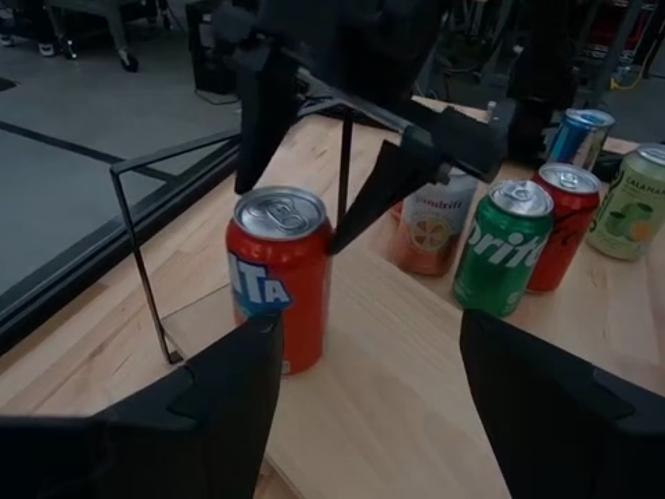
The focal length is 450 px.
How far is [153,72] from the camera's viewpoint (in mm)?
3549

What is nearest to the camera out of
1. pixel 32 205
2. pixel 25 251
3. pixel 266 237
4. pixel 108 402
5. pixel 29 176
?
pixel 266 237

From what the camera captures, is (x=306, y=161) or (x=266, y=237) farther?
(x=306, y=161)

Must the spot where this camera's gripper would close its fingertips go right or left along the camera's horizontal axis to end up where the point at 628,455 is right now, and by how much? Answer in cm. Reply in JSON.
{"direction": "right", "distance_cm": 2.6}

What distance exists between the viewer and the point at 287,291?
267mm

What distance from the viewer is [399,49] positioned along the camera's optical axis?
8.12 inches

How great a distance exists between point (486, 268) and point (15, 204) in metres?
2.30

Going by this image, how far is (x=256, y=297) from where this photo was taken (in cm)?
27.0

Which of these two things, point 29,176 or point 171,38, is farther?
point 171,38

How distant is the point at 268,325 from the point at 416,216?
36.7 centimetres

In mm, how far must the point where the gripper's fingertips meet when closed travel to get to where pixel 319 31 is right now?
167

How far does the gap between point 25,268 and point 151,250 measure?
61.78 inches

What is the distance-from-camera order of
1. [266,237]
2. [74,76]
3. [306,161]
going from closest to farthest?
1. [266,237]
2. [306,161]
3. [74,76]

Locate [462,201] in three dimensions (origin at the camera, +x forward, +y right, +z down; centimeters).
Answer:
(42.4, 12.2, -4.5)

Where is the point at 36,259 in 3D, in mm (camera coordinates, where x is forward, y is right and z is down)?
(1762, -1167, 41)

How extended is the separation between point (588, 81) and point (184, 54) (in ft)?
10.73

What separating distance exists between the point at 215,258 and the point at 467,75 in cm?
358.6

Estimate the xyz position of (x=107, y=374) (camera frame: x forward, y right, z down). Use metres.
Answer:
(0.361, -0.182, 0.102)

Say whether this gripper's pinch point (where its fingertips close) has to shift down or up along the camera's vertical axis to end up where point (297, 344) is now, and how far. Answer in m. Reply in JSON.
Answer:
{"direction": "down", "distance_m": 0.044}

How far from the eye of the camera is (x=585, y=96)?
325.9 centimetres

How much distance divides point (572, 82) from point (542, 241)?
0.36 m

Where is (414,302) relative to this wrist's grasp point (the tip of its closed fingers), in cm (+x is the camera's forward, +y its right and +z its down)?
(28.2, 6.1, 2.7)

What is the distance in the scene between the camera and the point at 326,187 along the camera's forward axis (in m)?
0.62

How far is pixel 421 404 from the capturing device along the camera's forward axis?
0.32m

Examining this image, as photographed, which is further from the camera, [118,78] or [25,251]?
[118,78]

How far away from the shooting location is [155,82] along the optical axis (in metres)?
3.39

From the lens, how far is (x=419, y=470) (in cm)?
27.9
